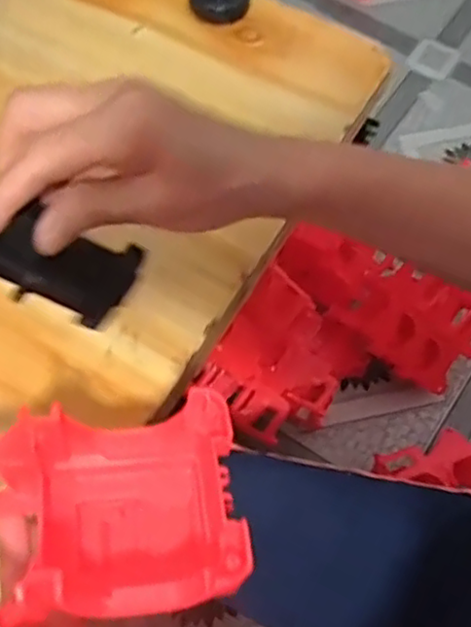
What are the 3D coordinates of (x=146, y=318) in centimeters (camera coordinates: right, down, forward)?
(-5.6, 0.4, 41.6)

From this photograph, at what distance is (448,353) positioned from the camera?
950 millimetres

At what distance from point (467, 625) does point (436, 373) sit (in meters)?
0.58

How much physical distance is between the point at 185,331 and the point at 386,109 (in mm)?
988

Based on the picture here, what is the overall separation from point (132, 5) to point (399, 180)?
12.72 inches

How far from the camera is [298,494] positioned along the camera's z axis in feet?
1.51

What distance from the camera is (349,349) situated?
0.97 metres

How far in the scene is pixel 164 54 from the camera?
20.69 inches

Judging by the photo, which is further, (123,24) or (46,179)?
(123,24)

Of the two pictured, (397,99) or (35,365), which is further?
(397,99)

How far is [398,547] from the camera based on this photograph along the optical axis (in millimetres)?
442

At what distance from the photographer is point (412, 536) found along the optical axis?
0.45 m

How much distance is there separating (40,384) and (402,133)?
0.99m

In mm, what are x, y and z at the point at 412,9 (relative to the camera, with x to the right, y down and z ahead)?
(325, -556, 1350)

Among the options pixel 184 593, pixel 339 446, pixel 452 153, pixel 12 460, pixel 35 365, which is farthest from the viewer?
pixel 452 153

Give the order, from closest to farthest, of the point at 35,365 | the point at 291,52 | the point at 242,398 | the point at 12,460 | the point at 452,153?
the point at 12,460 → the point at 35,365 → the point at 291,52 → the point at 242,398 → the point at 452,153

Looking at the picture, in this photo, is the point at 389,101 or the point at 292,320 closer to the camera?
the point at 292,320

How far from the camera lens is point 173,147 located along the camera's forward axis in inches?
11.28

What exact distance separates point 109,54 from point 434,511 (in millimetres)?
407

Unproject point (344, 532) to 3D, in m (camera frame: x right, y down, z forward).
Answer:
(0.074, 0.150, 0.448)

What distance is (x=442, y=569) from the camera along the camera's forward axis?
0.43m

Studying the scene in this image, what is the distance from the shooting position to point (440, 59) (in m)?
1.29

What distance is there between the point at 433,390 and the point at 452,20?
2.444ft
